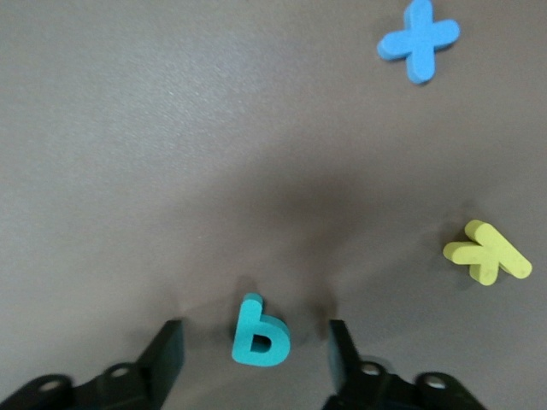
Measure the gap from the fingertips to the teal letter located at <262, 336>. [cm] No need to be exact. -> 1 centimeter
